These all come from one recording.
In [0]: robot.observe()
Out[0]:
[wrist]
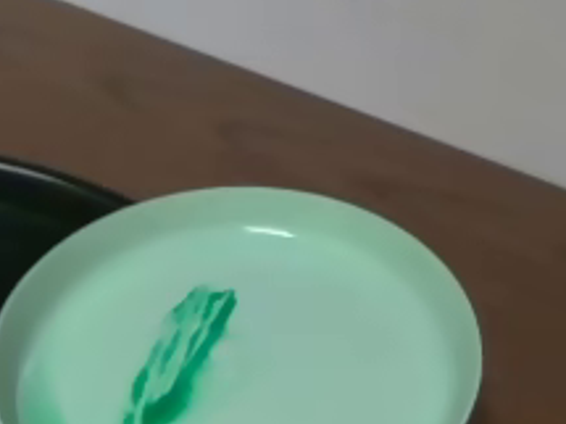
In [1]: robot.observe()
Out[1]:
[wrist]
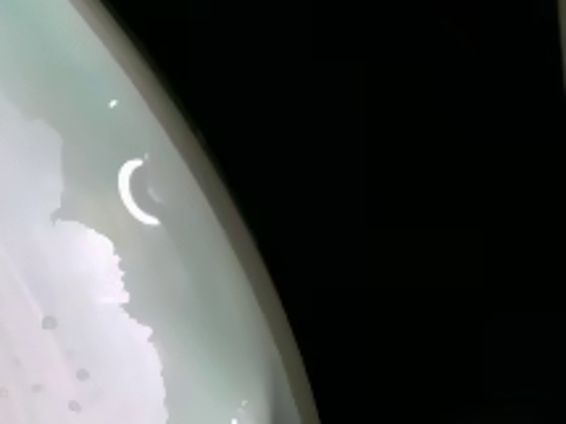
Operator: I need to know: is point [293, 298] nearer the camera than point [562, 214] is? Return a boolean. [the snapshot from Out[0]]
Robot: True
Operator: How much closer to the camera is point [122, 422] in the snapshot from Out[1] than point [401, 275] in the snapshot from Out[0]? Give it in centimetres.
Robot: 27.3 centimetres.
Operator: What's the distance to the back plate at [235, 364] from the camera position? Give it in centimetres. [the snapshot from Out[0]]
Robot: 33.7 centimetres.
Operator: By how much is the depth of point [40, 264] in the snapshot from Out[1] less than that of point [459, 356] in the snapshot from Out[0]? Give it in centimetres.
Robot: 23.9 centimetres.
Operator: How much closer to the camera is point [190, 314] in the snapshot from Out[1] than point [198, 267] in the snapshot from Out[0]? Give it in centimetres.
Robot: 28.5 centimetres.
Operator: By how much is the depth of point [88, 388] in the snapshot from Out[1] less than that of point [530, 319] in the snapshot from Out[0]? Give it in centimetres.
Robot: 35.0 centimetres.
